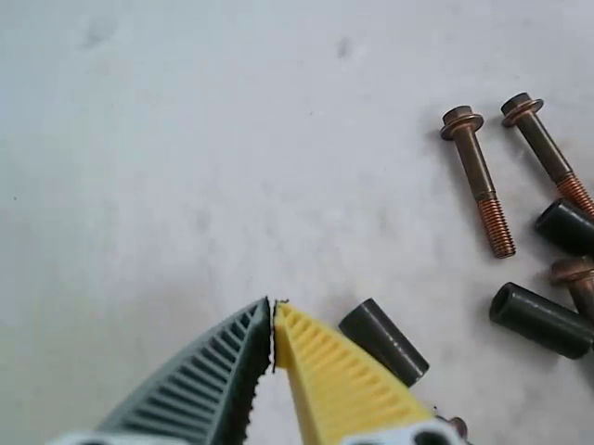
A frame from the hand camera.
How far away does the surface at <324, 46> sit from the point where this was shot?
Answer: approx. 21.2 cm
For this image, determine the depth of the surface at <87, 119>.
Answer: approx. 20.0 cm
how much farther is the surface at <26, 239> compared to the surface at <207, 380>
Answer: approx. 8.8 cm
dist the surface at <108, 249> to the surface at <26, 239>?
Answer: approx. 3.6 cm
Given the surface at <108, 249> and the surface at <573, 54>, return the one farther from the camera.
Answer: the surface at <573, 54>
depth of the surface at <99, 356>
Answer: approx. 16.3 cm
